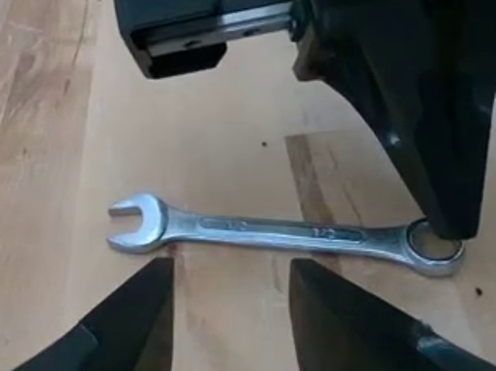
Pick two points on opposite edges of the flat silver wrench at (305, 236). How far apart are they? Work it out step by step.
Actual span: about 11.7 cm
Endpoints: (140, 223), (463, 249)
Span in the image = sqrt((463 - 140)^2 + (249 - 223)^2) = 324 px
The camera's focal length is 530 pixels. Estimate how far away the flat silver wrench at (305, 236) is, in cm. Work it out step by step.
Distance = focal length * actual span / span in the image = 530 * 11.7 / 324 = 19.1 cm
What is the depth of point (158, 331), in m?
0.077
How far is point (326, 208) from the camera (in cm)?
20.4
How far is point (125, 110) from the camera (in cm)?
25.3
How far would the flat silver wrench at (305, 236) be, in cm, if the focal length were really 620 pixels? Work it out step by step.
Distance = focal length * actual span / span in the image = 620 * 11.7 / 324 = 22.4 cm
